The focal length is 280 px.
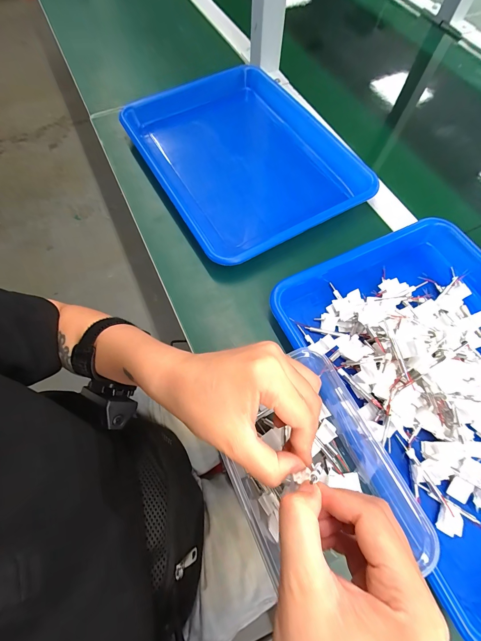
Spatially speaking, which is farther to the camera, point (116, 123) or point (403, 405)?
point (116, 123)

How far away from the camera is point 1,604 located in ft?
0.49

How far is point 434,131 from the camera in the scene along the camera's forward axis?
79.4 centimetres

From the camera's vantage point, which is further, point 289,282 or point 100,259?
point 100,259

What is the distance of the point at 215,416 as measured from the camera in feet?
0.57

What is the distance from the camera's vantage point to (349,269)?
329mm

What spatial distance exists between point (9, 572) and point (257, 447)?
0.511ft

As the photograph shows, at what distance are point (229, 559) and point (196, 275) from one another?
1.175 feet

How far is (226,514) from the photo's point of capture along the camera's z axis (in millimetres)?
381

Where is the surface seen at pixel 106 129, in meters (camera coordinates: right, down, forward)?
(-0.215, -0.308, 0.446)

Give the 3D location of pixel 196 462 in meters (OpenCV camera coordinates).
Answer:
(-0.068, 0.221, 0.434)

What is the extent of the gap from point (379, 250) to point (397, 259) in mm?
41

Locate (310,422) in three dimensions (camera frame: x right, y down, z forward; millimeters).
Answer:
(44, 64, 174)

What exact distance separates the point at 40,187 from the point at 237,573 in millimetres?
1765

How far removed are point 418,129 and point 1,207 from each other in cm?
167.8

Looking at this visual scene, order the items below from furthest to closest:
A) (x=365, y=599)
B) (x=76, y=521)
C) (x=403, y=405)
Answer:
1. (x=403, y=405)
2. (x=76, y=521)
3. (x=365, y=599)

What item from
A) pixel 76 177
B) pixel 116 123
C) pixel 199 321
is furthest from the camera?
pixel 76 177

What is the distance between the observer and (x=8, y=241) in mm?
1251

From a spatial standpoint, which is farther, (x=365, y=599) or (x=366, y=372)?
(x=366, y=372)

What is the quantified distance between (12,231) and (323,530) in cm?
162.8

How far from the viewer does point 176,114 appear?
1.477 feet

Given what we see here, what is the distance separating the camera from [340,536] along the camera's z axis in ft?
0.59

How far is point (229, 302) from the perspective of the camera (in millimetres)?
331
